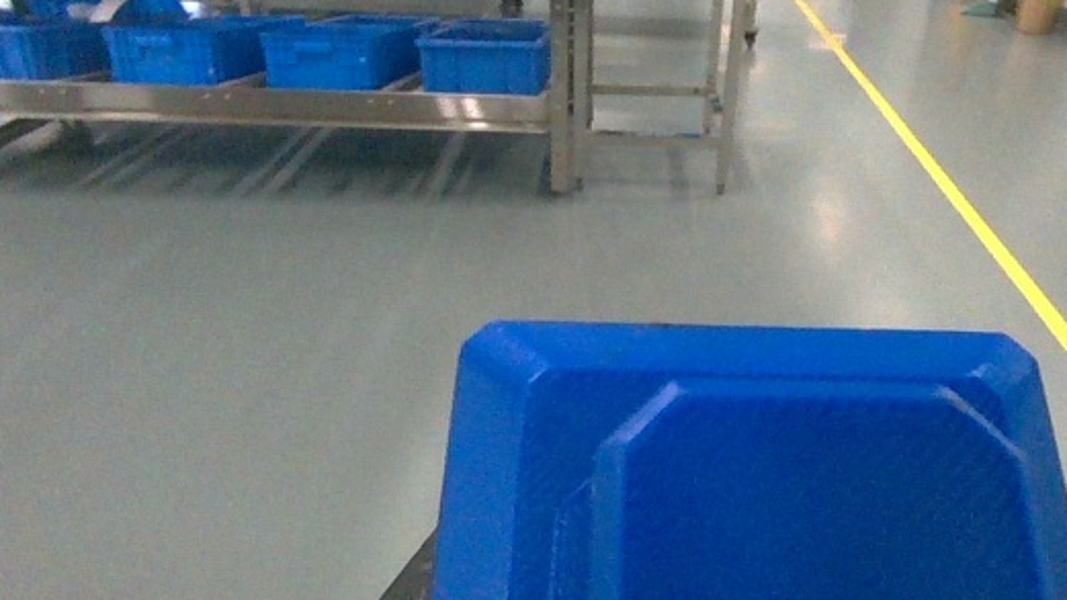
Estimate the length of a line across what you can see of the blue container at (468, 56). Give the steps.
Actual span ≈ 35.5 cm
Edges: (422, 56), (547, 56)
Span in the image = 547 - 422 = 125 px
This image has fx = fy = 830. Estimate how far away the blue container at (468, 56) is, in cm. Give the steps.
Depth = focal length * actual span / span in the image = 830 * 35.5 / 125 = 235.7 cm
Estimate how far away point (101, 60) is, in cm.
255.6
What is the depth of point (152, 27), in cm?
238.0
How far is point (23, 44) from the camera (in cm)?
230.4
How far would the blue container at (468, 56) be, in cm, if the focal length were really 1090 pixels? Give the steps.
Depth = focal length * actual span / span in the image = 1090 * 35.5 / 125 = 309.6 cm
